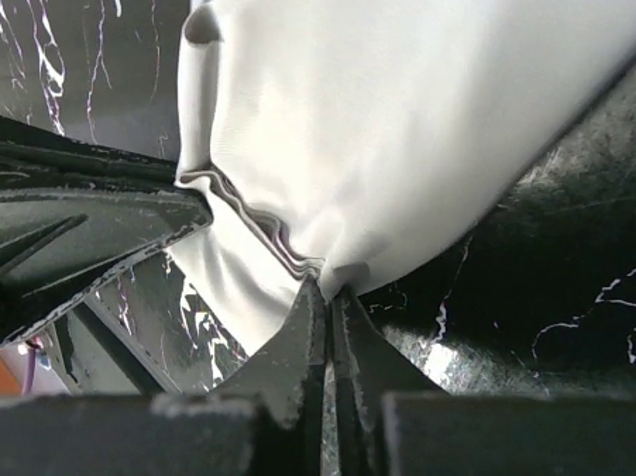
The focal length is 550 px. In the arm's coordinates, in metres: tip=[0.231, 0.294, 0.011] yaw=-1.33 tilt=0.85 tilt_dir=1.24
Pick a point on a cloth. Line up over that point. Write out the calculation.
Cloth: pixel (446, 79)
Going straight down, the gripper lands at: (342, 291)
Offset right in the picture ≈ 0.033 m
Offset up in the picture ≈ 0.063 m
Picture right, in the arm's axes = (cos(yaw), sin(yaw)) = (cos(-1.33), sin(-1.33)) = (0.238, -0.971)
Picture up, in the arm's axes = (-sin(yaw), cos(yaw)) = (0.971, 0.238)
Move = offset right * picture right + offset up * picture up = 0.033 * (0.238, -0.971) + 0.063 * (0.971, 0.238) = (0.069, -0.017) m
Target = tip + move = (0.231, 0.294) + (0.069, -0.017) = (0.300, 0.277) m
Distance to move = sqrt(0.069^2 + (-0.017)^2) = 0.071 m
Lined up to begin with (within 0.02 m)? 0.071 >= 0.02, so no
